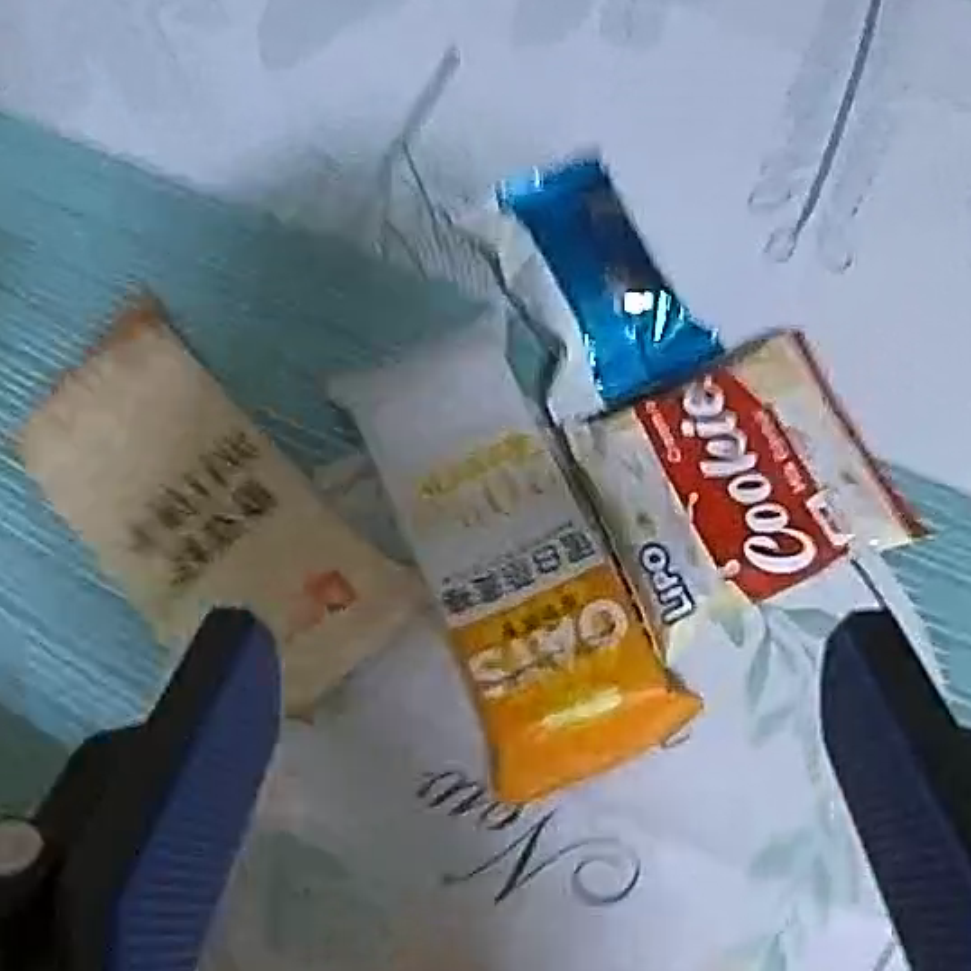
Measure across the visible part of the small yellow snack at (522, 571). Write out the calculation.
Actual span ≈ 11.9 cm
Edges: (427, 346), (606, 768)
Apparent span = √((606 - 427)² + (768 - 346)²) = 458 px
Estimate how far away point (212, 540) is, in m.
0.272
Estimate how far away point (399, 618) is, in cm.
27.1
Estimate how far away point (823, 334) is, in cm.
31.6
